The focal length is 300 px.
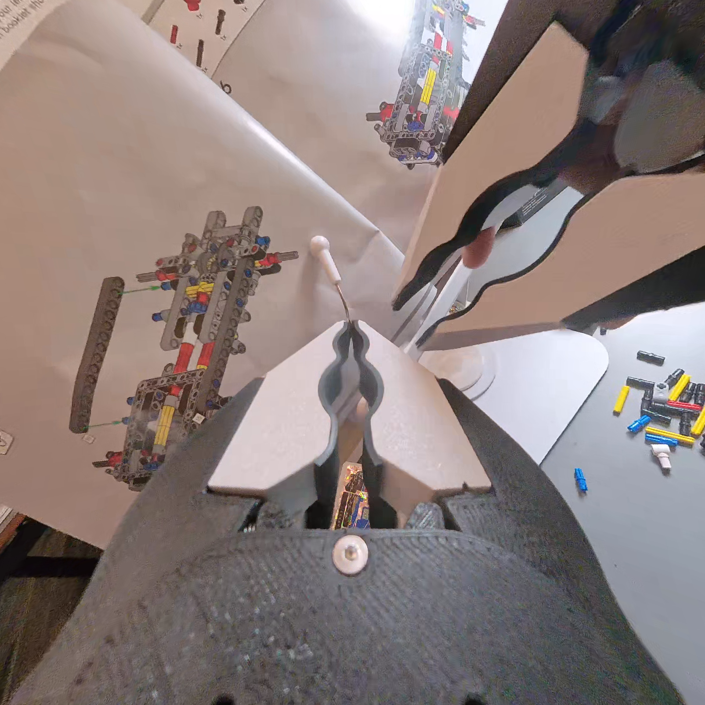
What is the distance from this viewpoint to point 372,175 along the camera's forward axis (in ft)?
0.53

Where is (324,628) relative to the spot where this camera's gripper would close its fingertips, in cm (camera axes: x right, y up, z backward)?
(-0.4, -5.4, 11.0)

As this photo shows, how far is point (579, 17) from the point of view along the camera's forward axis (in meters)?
0.07

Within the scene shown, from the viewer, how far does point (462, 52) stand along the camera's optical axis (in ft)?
0.59

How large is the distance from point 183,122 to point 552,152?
14.4 centimetres

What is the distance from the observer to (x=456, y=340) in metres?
0.12

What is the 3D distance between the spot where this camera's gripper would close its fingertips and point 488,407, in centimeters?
20.4

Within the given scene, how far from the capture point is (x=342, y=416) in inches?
6.49

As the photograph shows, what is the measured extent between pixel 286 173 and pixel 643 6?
0.12 metres

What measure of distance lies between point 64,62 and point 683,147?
0.684 ft

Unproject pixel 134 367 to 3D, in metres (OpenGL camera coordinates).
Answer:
(-0.102, -0.007, -0.139)

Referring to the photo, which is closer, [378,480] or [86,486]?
[378,480]

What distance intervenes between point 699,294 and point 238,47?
20.2 cm

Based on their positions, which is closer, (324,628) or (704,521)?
(324,628)

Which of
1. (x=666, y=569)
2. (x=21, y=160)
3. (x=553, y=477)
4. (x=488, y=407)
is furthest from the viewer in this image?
(x=488, y=407)

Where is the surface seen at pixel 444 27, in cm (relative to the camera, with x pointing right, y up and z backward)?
(5.4, 19.3, -17.6)

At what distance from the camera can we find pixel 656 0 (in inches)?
2.43

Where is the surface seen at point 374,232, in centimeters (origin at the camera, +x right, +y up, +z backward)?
(1.2, 6.6, -16.2)

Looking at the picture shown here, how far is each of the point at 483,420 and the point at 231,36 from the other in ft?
0.66

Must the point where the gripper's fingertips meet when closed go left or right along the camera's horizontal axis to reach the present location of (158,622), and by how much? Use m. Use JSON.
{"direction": "left", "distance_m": 0.028}

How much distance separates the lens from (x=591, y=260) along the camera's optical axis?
0.270ft

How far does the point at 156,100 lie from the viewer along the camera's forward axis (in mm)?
124

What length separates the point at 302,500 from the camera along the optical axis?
7.0cm

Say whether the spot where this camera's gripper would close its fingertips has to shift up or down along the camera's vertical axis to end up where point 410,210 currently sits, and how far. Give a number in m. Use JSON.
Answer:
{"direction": "up", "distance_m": 0.066}

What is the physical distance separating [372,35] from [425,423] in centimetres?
20.1

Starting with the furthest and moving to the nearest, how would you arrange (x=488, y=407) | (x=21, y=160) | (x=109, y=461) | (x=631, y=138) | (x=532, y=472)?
1. (x=488, y=407)
2. (x=109, y=461)
3. (x=21, y=160)
4. (x=631, y=138)
5. (x=532, y=472)

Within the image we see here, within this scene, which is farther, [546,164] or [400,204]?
[400,204]
